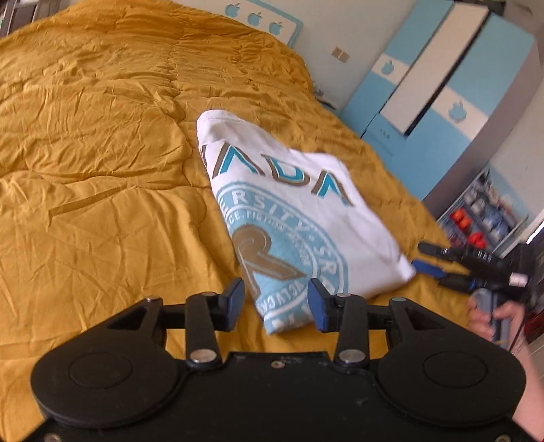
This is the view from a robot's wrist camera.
**Question:** How far is the spot at (359, 302) from me, looking through this camera in m?
**Answer:** 0.096

**Question:** Can you tell if the spot at (378, 269) is closer to the camera than the spot at (176, 254)? Reply YES or NO.
**Answer:** NO

**Question:** whats closer to the camera the spot at (339, 51) or the spot at (105, 132)
**Answer:** spot at (105, 132)

